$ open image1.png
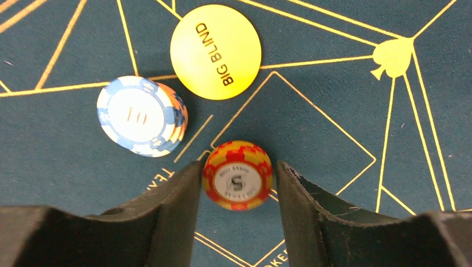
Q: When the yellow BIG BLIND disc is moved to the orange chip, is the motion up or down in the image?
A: down
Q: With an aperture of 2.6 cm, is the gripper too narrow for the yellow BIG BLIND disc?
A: yes
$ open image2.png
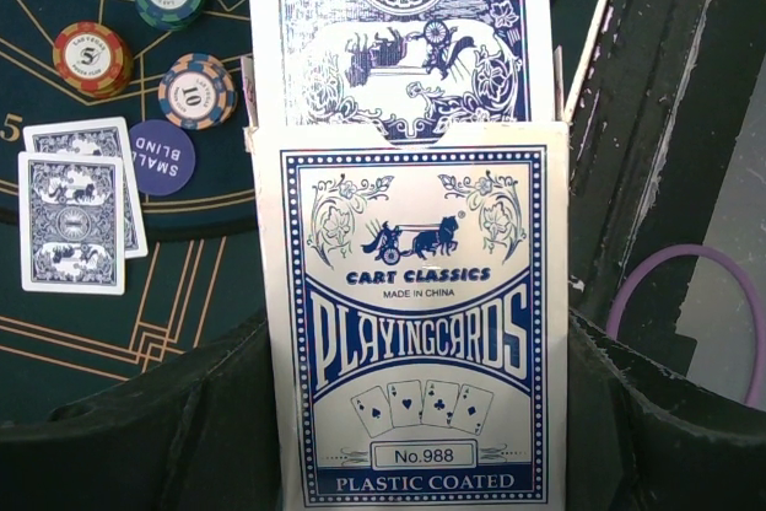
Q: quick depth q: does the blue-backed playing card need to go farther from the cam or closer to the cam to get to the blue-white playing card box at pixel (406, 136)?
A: closer
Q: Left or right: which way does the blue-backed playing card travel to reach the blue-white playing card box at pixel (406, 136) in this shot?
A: right
